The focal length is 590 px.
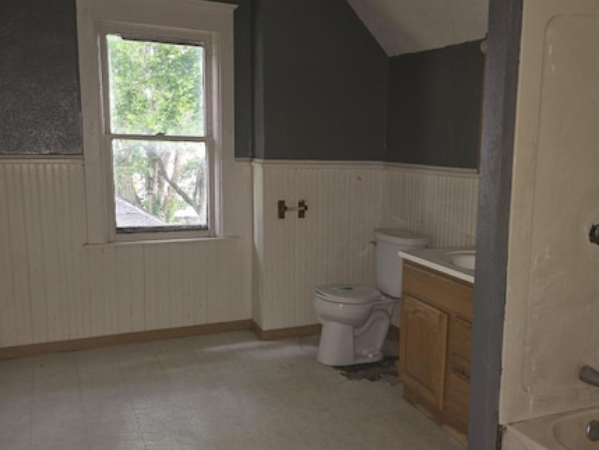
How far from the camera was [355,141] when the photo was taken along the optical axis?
3.98 meters

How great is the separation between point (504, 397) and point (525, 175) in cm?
75

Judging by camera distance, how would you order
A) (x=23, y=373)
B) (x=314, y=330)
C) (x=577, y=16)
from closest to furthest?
(x=577, y=16) → (x=23, y=373) → (x=314, y=330)

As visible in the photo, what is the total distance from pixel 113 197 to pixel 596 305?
276 cm

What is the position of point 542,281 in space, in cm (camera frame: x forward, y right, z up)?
(195, 82, -19)

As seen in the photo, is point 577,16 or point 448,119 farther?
point 448,119

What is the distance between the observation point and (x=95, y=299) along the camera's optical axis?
3.66 metres

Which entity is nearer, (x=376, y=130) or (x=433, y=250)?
(x=433, y=250)

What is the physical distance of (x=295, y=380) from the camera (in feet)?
10.6

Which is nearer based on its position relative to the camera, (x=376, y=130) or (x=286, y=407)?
(x=286, y=407)

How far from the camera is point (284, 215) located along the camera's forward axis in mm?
3823

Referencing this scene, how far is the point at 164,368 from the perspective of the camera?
339 cm

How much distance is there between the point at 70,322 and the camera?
3.62 m

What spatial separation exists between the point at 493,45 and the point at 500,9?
4.3 inches

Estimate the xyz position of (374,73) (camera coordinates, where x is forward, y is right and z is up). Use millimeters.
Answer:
(3977, 505, 1007)

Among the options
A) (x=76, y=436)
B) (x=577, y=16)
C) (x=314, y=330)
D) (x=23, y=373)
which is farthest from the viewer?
(x=314, y=330)

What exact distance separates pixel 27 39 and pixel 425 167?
2373mm

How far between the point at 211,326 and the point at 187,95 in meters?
1.50

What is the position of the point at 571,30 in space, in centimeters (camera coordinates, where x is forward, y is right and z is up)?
(184, 85, 61)

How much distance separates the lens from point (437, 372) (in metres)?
2.66

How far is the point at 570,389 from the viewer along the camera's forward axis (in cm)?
206

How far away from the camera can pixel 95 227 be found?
359 cm

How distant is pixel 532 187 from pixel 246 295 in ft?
8.22
